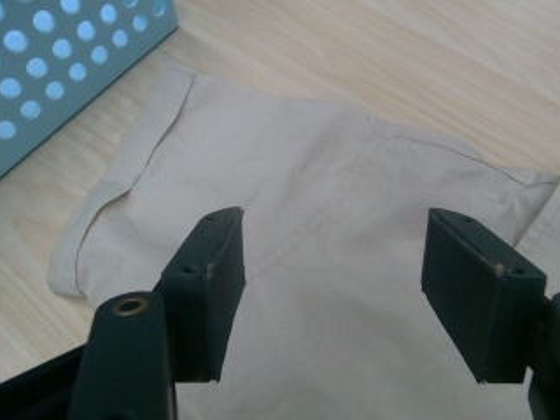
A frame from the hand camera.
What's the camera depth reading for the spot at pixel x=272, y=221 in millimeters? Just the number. 190
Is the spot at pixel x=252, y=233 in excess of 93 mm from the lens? Yes.
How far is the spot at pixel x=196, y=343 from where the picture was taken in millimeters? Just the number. 74
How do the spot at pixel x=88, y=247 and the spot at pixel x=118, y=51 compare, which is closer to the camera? spot at pixel x=88, y=247
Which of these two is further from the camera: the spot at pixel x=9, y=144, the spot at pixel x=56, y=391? spot at pixel x=9, y=144
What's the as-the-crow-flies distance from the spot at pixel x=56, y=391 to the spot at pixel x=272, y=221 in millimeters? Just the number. 132
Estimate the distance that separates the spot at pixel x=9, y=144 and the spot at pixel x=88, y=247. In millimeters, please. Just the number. 66
